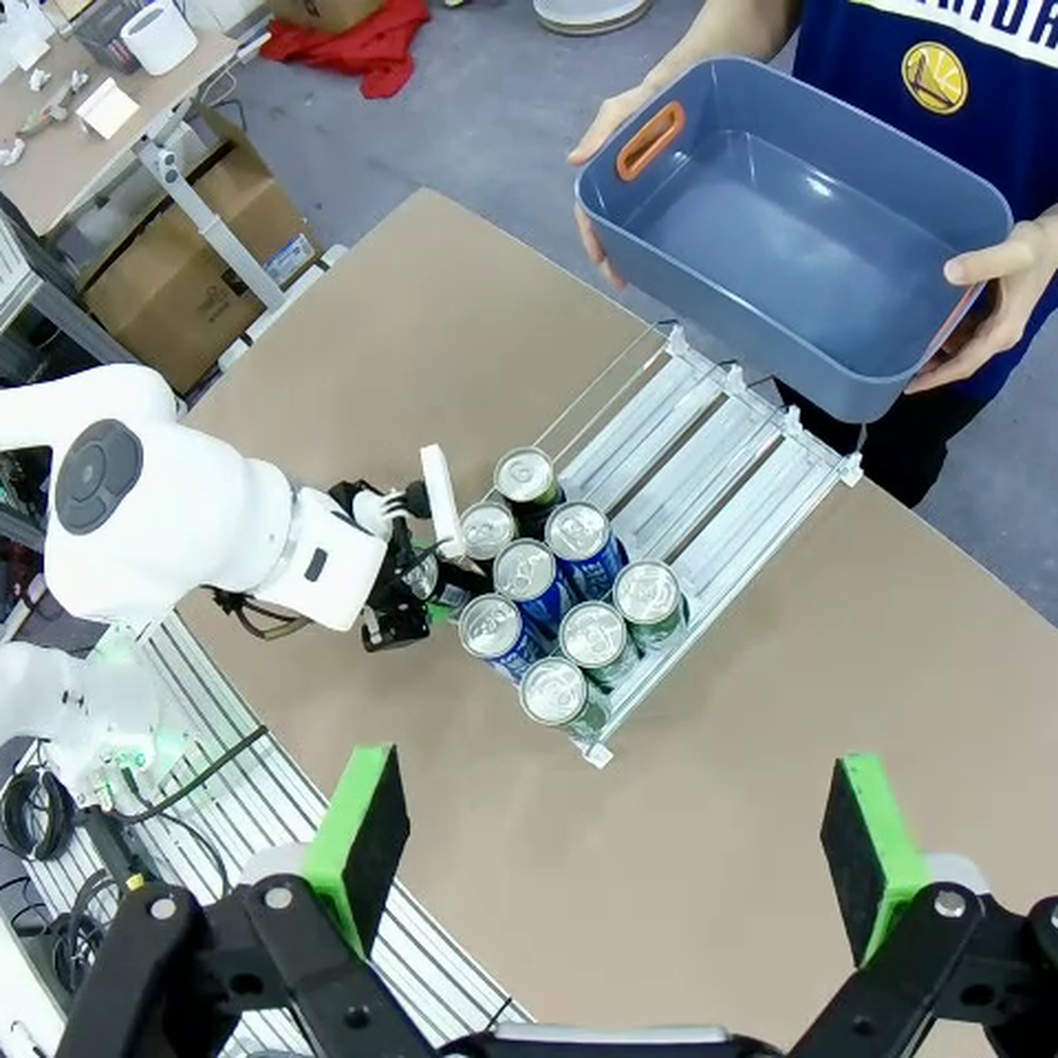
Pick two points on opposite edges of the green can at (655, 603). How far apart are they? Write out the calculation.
Real size ≈ 4.7 cm
Endpoints: (626, 619), (680, 590)
Size in pixels = √((680 - 626)² + (619 - 590)²) = 61 px
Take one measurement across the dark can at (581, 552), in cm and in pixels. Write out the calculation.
Real size ≈ 4.5 cm
Endpoints: (562, 564), (610, 534)
Size in pixels = √((610 - 562)² + (564 - 534)²) = 57 px
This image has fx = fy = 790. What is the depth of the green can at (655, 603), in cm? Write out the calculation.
Distance from the camera = focal length · real size / size in pixels = 790 · 4.7 / 61 = 60.9 cm
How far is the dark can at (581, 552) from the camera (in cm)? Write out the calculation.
Distance from the camera = focal length · real size / size in pixels = 790 · 4.5 / 57 = 62.4 cm
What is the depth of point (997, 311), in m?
0.50
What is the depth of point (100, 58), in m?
1.44
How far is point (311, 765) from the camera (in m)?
0.75
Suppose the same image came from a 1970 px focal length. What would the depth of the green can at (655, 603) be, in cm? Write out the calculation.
Distance from the camera = focal length · real size / size in pixels = 1970 · 4.7 / 61 = 151.8 cm
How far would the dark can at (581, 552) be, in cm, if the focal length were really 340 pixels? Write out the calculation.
Distance from the camera = focal length · real size / size in pixels = 340 · 4.5 / 57 = 26.8 cm
